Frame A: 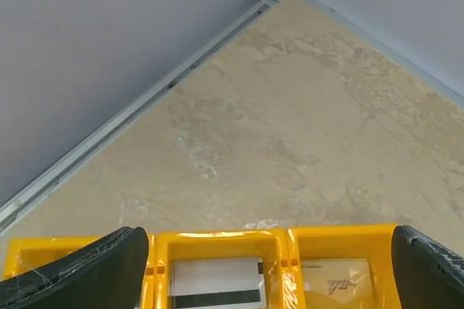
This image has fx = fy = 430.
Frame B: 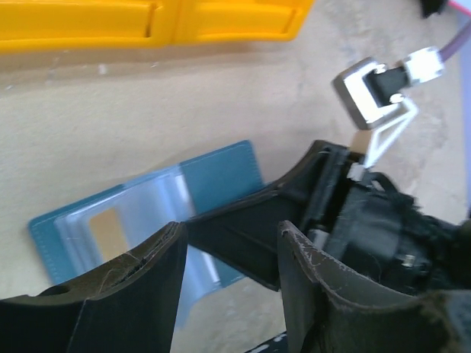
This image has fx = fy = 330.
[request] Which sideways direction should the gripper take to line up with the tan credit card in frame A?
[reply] Right
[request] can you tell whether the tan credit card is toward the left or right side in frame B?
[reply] Left
